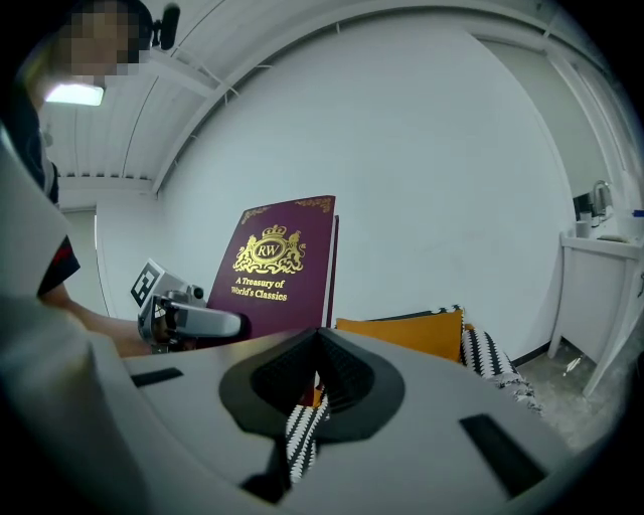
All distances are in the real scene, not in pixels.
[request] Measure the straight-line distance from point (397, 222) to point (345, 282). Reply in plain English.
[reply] Point (397, 222) and point (345, 282) are 15 inches apart.
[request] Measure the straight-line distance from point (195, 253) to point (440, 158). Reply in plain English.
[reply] Point (195, 253) and point (440, 158) are 84 inches apart.
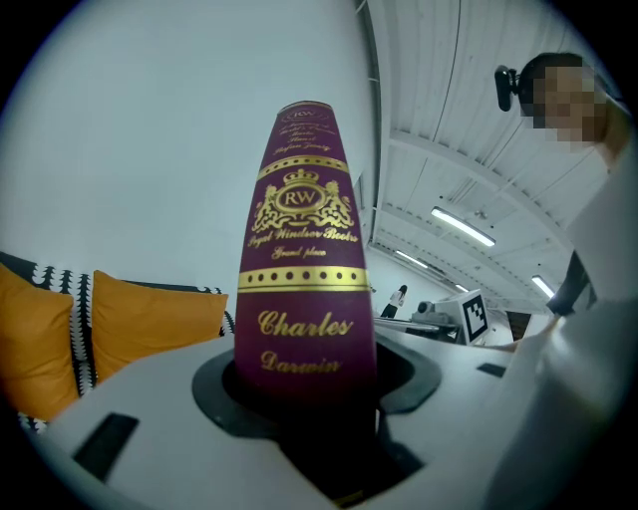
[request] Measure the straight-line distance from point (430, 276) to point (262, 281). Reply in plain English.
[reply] Point (430, 276) and point (262, 281) are 251 inches apart.
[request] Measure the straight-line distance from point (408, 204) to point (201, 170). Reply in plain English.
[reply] Point (408, 204) and point (201, 170) are 131 inches apart.
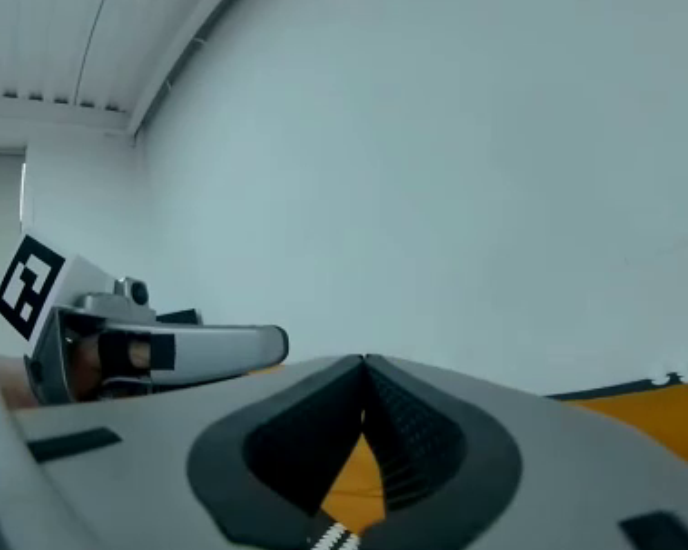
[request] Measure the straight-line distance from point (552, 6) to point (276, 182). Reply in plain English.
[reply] Point (552, 6) and point (276, 182) are 44 inches apart.
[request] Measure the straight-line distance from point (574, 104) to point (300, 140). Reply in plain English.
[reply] Point (574, 104) and point (300, 140) are 35 inches apart.
